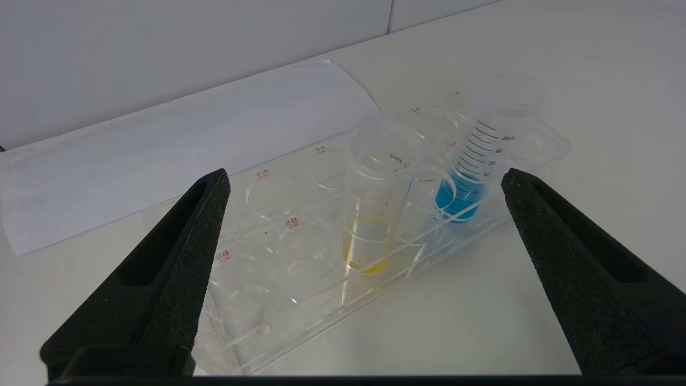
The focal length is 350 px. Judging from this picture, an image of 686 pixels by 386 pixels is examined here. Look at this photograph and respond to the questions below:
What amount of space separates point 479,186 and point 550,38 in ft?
1.180

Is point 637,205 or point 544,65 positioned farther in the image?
point 544,65

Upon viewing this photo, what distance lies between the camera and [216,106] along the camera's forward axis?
12.86 inches

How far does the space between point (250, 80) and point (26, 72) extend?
0.174 m

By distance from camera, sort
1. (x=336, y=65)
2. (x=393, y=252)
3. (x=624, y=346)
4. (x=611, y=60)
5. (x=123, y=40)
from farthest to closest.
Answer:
(x=611, y=60) → (x=336, y=65) → (x=123, y=40) → (x=393, y=252) → (x=624, y=346)

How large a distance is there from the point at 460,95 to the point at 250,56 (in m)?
0.220

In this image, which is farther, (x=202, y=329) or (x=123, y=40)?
(x=123, y=40)

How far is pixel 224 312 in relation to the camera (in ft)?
0.708

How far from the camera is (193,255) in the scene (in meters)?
0.087

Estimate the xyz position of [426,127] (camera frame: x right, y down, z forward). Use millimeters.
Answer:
(83, -59, 328)

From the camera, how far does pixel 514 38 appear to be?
434 mm

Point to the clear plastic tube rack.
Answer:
(300, 279)

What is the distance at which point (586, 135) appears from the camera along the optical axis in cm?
33.6

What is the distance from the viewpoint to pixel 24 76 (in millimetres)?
262

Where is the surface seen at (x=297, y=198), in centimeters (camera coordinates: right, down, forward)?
(-3.3, 0.6, 27.0)

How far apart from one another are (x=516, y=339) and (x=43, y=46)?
1.281 feet

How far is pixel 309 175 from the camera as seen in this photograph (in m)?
0.284

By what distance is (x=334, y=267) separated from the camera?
0.237 meters

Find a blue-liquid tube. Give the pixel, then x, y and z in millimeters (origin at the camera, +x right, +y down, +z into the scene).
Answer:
[471,166], at (74, -13, 192)
